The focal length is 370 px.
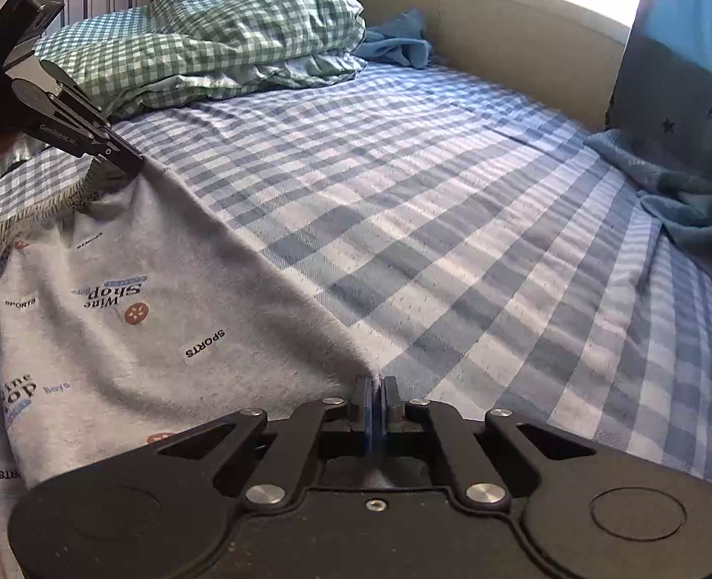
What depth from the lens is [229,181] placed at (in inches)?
12.86

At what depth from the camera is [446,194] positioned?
349 millimetres

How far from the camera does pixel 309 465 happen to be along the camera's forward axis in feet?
0.216

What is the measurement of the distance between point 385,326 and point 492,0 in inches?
36.03

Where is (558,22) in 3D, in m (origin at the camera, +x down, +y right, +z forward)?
(-0.618, 0.452, 0.606)

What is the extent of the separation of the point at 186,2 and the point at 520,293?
2.743 feet

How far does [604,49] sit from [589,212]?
0.554m

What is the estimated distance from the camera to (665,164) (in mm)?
529

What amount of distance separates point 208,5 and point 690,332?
3.032 feet

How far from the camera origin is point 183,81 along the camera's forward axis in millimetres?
438

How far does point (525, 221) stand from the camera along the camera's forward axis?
33.4 cm

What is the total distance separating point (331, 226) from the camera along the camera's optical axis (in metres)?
0.290

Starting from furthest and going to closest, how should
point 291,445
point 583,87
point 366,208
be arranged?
point 583,87 > point 366,208 > point 291,445

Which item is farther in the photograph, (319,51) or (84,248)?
(319,51)

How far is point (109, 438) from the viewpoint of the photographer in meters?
0.130

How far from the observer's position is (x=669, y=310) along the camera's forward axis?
0.875 feet

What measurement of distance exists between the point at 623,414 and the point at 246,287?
244 millimetres

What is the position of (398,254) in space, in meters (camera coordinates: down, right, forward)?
(-0.026, 0.031, 0.274)

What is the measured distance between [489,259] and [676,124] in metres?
0.744

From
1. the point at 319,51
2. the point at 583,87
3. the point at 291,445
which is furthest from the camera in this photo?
the point at 583,87

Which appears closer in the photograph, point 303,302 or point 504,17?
point 303,302

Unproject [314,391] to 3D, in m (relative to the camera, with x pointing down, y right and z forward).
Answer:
(0.042, -0.018, 0.151)

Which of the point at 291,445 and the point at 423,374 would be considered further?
the point at 423,374
